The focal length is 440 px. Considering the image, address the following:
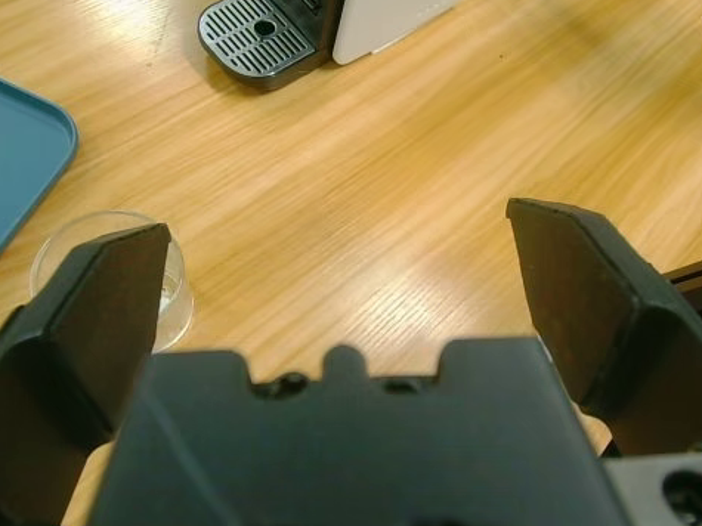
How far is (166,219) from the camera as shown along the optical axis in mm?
322

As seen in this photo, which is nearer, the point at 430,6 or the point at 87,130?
the point at 87,130

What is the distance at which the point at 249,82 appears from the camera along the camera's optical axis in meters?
0.35

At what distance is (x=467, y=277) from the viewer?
0.37 m

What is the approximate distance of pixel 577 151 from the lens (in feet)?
1.44

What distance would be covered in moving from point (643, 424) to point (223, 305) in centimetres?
27.3

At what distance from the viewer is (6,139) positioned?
309 mm

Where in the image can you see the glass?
(175, 303)

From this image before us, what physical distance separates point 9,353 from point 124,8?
1.351 feet

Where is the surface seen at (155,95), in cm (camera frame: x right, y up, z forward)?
(-16.0, 13.8, 35.2)

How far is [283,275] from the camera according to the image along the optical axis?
1.083ft

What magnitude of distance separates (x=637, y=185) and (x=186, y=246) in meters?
0.43

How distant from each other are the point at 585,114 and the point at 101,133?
0.46 m

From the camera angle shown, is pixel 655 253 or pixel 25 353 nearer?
pixel 25 353

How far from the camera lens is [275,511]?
4.2 cm

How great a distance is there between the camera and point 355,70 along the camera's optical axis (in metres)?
0.41

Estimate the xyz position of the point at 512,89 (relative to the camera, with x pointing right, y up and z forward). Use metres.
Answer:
(0.162, 0.175, 0.447)

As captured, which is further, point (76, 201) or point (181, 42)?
point (181, 42)
